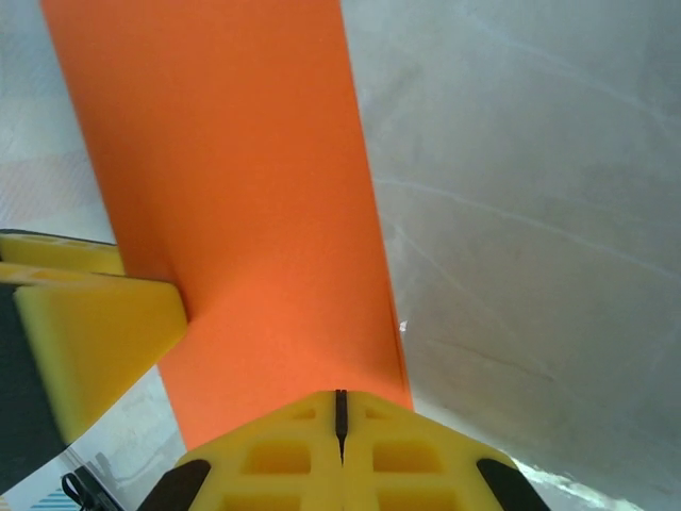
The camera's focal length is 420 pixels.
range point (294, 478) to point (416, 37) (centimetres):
7.1
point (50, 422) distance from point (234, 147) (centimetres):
7.2
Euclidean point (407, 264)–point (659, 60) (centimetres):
5.0
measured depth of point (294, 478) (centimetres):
5.9
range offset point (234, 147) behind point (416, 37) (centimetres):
3.2
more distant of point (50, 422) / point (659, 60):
point (50, 422)
